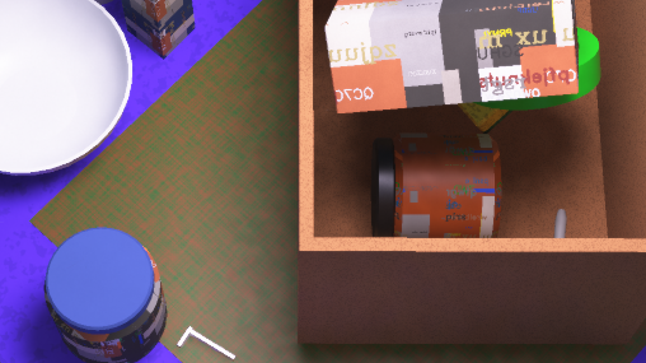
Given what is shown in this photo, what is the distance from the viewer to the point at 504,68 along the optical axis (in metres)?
1.053

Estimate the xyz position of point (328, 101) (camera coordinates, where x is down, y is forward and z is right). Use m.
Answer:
(-0.067, 1.324, 0.005)

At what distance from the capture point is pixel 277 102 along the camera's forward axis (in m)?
1.326

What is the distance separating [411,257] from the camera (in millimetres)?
1058

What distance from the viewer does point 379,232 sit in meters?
1.221

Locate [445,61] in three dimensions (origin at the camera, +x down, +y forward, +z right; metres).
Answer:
(-0.080, 1.057, 0.082)

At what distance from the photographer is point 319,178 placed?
51.08 inches

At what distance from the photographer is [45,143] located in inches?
51.33

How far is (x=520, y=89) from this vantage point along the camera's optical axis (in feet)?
3.467

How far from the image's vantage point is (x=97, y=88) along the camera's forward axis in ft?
4.321

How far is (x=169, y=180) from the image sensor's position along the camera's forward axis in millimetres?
1298
